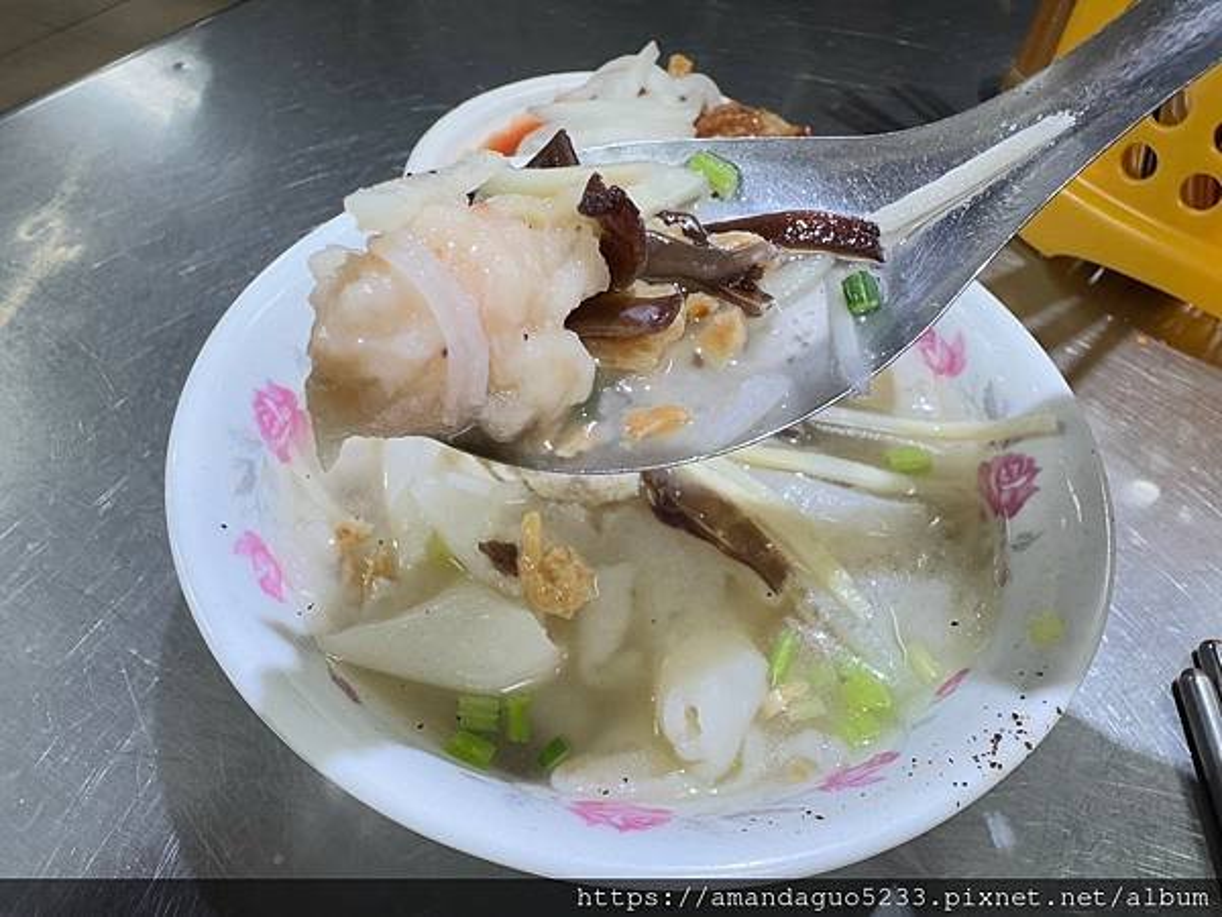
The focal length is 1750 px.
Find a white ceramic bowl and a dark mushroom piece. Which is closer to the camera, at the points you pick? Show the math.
White ceramic bowl: pixel (622, 834), depth ~ 25.9 cm
Dark mushroom piece: pixel (715, 522), depth ~ 32.6 cm
Comparison: 25.9 < 32.6
Closer: white ceramic bowl
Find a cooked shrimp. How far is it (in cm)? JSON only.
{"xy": [451, 327], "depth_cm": 25.4}
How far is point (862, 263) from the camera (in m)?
0.31
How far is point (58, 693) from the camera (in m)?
0.34
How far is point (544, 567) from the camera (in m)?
0.31
